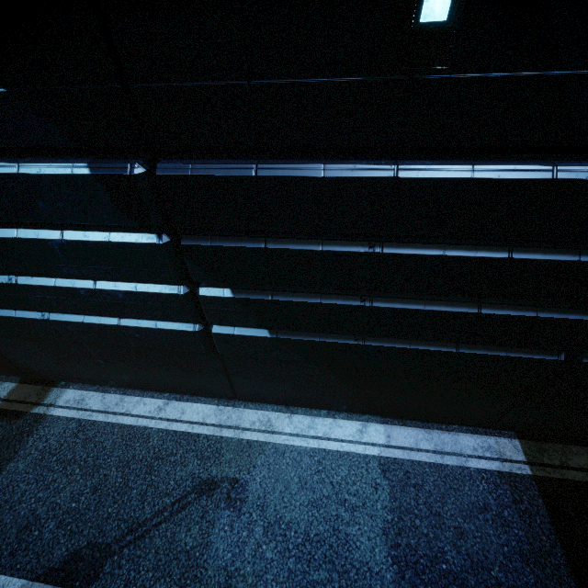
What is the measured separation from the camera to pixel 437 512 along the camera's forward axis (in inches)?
224

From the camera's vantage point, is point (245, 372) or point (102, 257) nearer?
point (102, 257)

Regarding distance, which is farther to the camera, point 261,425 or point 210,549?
point 261,425

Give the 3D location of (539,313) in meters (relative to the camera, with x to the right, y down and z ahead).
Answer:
(3.39, 0.27, 4.06)

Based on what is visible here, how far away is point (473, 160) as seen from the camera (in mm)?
3066

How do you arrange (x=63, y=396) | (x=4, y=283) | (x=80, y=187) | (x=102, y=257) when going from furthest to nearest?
(x=63, y=396), (x=4, y=283), (x=102, y=257), (x=80, y=187)

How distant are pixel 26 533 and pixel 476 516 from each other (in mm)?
8694

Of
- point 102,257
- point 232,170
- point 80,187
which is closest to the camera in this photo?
point 232,170

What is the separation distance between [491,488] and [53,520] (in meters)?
8.79

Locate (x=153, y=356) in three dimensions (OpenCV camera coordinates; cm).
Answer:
(-311, 138, 654)

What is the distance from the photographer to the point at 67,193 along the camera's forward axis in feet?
12.2

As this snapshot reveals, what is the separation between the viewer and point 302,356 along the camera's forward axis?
5.43 m

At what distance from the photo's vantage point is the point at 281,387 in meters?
6.73

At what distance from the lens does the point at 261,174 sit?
3.23 meters

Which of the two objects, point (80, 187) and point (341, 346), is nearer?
point (80, 187)

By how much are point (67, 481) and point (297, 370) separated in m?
5.52

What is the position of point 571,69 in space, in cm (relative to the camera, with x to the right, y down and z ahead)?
(234, -190, 248)

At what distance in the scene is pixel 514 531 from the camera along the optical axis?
5.43 metres

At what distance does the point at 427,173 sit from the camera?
3016 mm

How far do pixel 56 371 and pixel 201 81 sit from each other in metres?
8.30

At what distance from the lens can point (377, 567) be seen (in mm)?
5156

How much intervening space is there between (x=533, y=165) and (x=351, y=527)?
6.42 meters

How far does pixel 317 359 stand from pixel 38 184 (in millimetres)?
4800
